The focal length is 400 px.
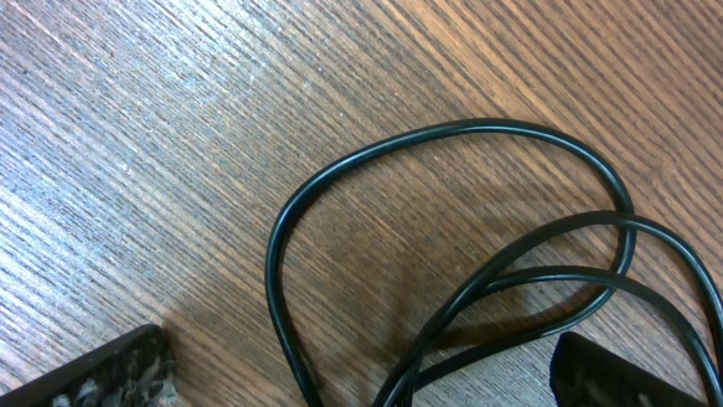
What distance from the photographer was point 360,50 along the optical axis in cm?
9.6

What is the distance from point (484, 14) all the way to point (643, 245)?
0.073 m

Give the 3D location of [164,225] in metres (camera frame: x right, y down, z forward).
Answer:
(-0.047, 0.005, 0.096)

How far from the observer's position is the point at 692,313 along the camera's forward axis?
10.9 cm

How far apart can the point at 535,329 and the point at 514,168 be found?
0.043 m

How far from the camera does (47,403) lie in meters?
0.061

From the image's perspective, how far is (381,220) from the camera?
100mm

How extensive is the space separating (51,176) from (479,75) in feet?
0.342

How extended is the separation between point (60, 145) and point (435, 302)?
9.7 cm

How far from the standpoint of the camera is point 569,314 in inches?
4.11

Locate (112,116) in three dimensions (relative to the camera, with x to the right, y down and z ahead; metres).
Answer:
(-0.058, -0.020, 0.093)

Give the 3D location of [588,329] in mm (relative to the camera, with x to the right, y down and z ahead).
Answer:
(61, 34, 107)

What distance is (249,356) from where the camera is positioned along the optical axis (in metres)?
0.101

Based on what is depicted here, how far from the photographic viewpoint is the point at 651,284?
0.351 feet

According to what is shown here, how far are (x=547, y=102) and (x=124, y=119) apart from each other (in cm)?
10.2

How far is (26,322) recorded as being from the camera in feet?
0.316

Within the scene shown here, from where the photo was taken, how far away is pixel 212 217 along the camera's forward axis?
0.097 m
